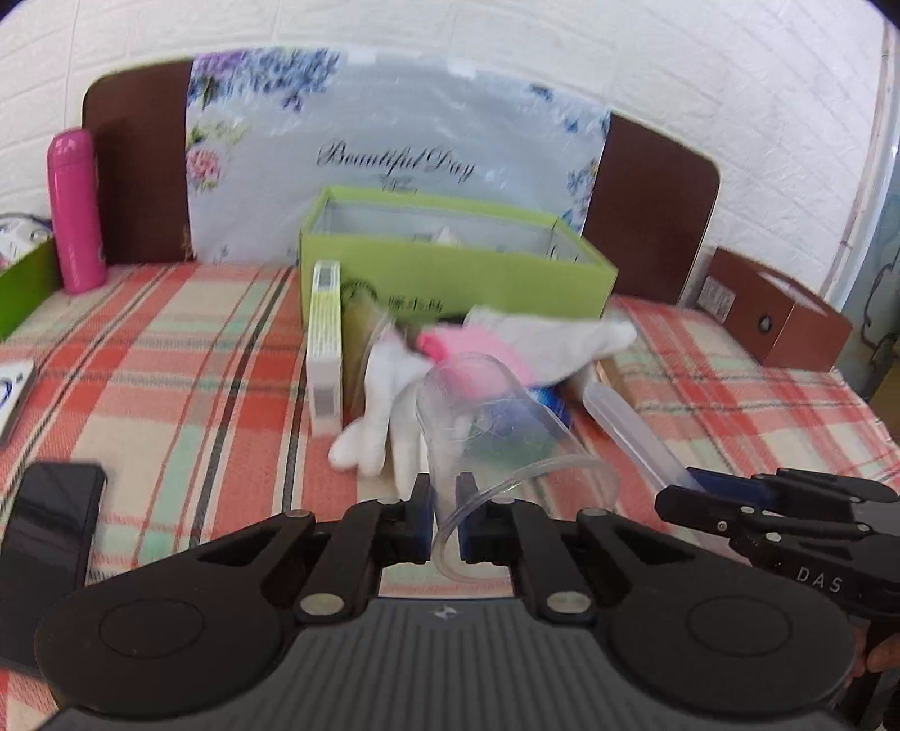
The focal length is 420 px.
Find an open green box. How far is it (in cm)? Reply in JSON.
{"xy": [456, 265], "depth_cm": 33.2}
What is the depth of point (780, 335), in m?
0.439
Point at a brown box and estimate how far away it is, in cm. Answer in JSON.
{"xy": [779, 318], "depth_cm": 43.5}
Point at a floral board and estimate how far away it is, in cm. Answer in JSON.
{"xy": [394, 141], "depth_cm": 39.9}
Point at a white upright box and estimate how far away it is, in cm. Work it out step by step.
Pixel: (325, 349)
Endpoints: (306, 348), (342, 348)
Span in the image = 342 - 306 = 36 px
Actual span: about 2.1 cm
Depth = focal length * actual span / span in the image = 420 * 2.1 / 36 = 24.5 cm
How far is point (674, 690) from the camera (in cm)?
3.6
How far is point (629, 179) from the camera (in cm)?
45.7
